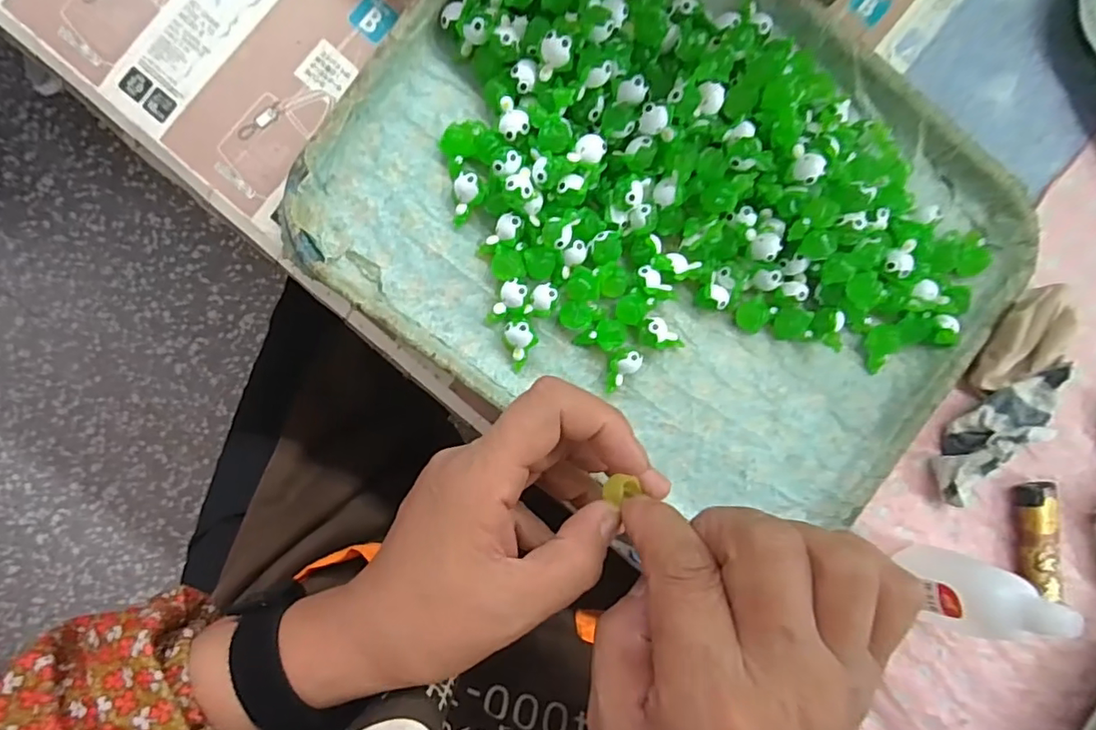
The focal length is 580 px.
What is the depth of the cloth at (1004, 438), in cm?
32.2
